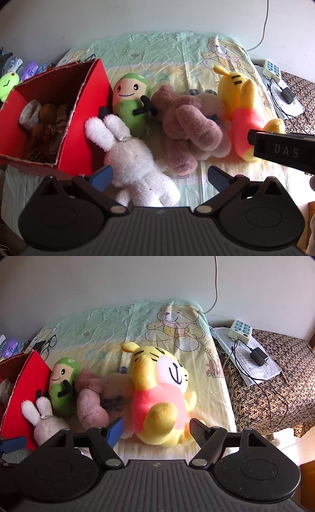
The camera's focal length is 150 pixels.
How do the red box seen at (x=79, y=110) and the bear-printed sheet seen at (x=157, y=51) compare, which is closer to the camera? Reply in plain English.
=> Looks like the red box.
Say the depth of pixel (x=144, y=33). Reply in plain English.
=> Approximately 52.5 cm.
Pixel (x=134, y=43) is how far from the pink bear seen at (x=183, y=126)? Reply in plain English.
=> Roughly 44.4 cm in a straight line.
